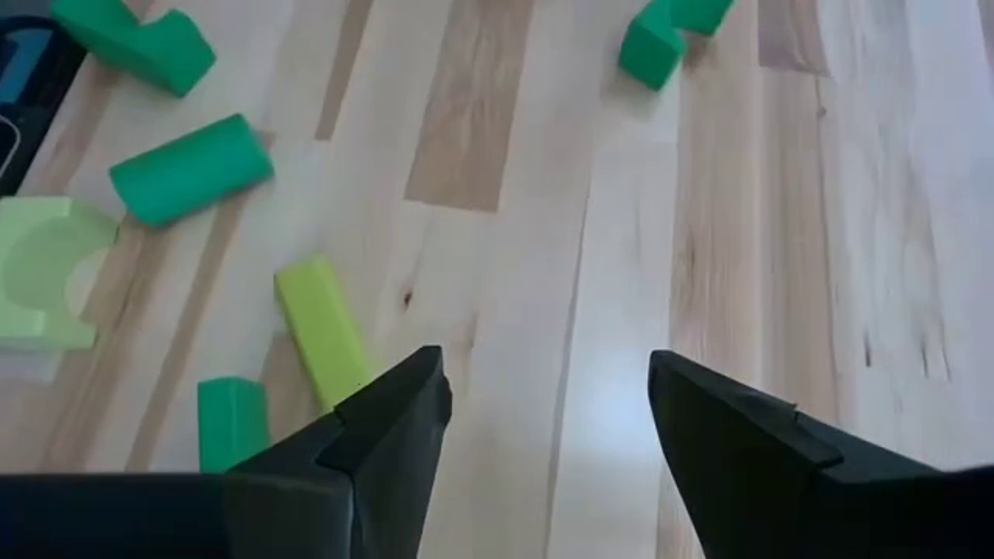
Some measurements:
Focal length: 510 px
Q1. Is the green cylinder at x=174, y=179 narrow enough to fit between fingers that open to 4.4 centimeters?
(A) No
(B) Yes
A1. (B)

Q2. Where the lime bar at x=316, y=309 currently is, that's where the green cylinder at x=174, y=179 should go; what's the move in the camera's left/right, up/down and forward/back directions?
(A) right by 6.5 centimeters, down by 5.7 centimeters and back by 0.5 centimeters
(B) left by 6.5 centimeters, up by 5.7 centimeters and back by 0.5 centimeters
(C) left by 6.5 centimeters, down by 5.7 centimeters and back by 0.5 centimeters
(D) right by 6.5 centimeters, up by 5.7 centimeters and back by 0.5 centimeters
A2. (A)

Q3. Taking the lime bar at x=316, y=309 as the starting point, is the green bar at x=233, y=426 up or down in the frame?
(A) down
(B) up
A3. (A)

